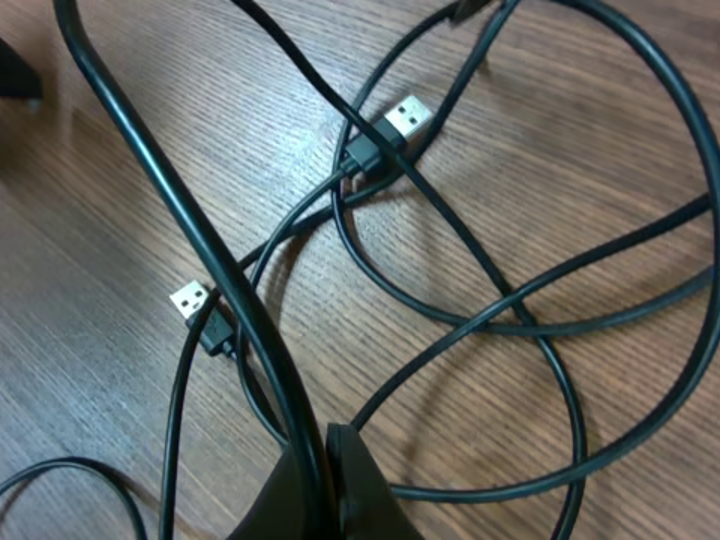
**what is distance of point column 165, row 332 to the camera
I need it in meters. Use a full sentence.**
Point column 165, row 332 sits 0.183 meters from the camera.

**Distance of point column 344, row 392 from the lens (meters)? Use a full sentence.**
Point column 344, row 392 has a depth from the camera of 0.159 meters.

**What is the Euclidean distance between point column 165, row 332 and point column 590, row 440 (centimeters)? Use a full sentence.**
The 3D distance between point column 165, row 332 and point column 590, row 440 comes to 14.7 centimeters.

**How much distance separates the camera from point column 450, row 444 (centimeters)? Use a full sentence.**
The range from the camera to point column 450, row 444 is 14.7 centimeters.

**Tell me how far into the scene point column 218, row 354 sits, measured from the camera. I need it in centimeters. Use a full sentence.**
Along the camera's viewing axis, point column 218, row 354 is 17.5 centimeters out.

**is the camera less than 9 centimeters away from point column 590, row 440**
no

